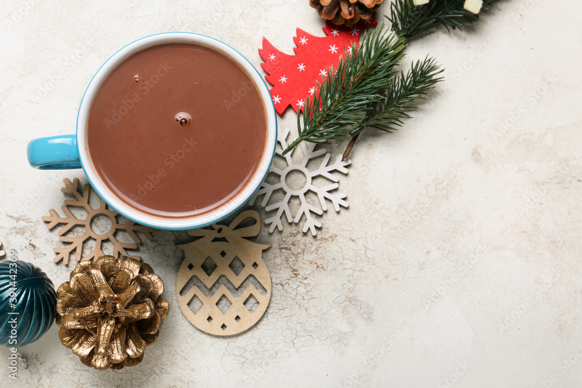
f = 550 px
the hot chocolate at pixel [177, 130] camera depth - 266 millimetres
the blue ceramic mug at pixel [78, 142] z-depth - 271 millimetres
the red felt christmas tree ornament at pixel [306, 63] z distance from camera - 337 millimetres
